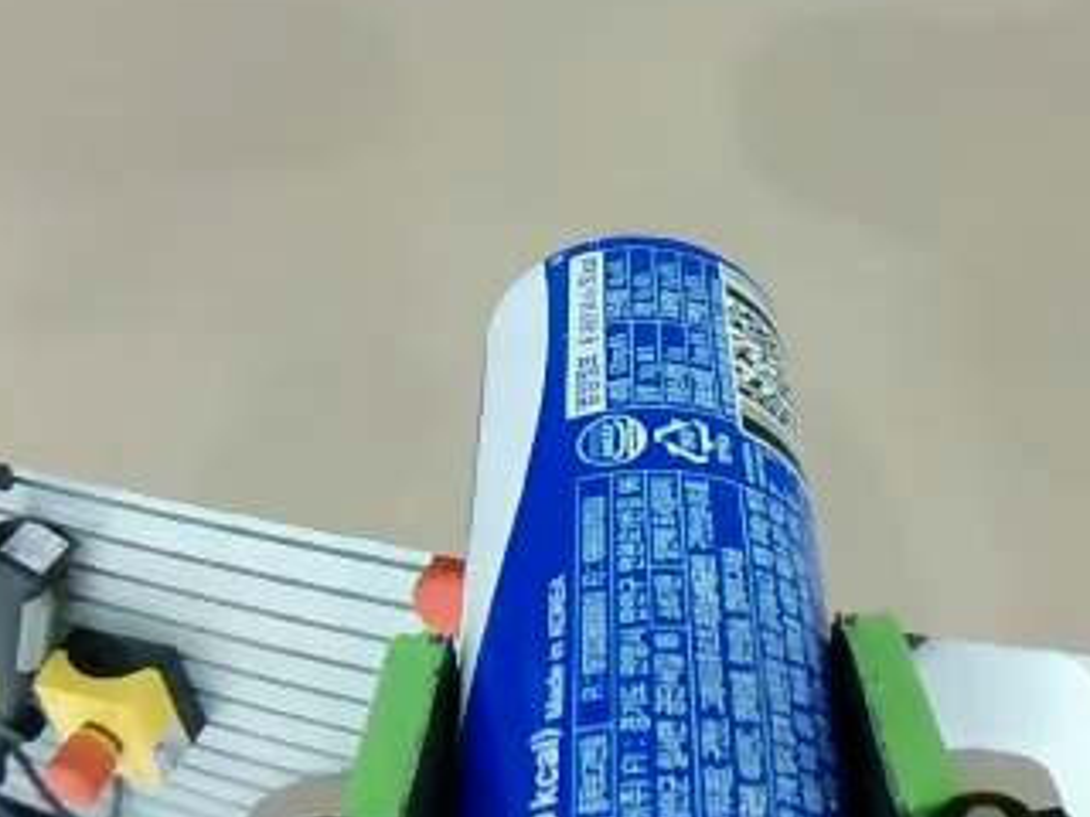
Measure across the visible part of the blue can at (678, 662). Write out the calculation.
Actual size ≈ 4.3 cm
Opposite edges: (464, 662), (822, 662)
Size in the image = 822 − 464 = 358 px
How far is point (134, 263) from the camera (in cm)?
39.8
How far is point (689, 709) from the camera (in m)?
0.129
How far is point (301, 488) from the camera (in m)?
0.430
